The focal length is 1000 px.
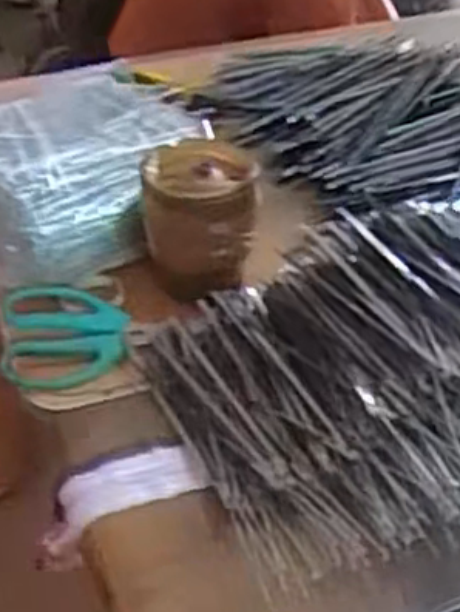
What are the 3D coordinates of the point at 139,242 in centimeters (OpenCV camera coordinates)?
(-6.9, -4.7, 80.1)

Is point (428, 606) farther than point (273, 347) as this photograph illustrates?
No

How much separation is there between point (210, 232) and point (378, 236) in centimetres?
12.1

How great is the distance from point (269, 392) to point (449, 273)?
5.72 inches

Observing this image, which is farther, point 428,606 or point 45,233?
point 45,233

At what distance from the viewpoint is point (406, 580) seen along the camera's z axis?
591 mm

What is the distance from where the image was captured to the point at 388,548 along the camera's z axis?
59.0 centimetres

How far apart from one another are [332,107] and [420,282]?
31.0 centimetres

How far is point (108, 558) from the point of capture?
0.610 meters

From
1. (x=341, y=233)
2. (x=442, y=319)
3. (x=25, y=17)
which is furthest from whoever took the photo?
(x=25, y=17)

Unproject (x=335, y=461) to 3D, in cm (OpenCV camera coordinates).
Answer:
(6.7, 9.8, 62.4)

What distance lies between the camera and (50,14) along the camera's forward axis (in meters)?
1.925

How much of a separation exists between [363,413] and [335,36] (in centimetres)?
56.2

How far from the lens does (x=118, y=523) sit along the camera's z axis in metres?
0.639

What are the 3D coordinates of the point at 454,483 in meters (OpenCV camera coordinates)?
(0.135, 0.106, 0.586)

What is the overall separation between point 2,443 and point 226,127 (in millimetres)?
565

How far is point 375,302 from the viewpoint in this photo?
0.685 meters

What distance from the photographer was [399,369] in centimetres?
63.2

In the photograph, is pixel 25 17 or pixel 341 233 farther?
pixel 25 17

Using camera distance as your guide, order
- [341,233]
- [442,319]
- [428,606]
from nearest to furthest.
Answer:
[428,606] → [442,319] → [341,233]

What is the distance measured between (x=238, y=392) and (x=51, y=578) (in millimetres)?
792

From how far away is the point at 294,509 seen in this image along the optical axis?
615 mm

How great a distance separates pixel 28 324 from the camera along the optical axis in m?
0.760
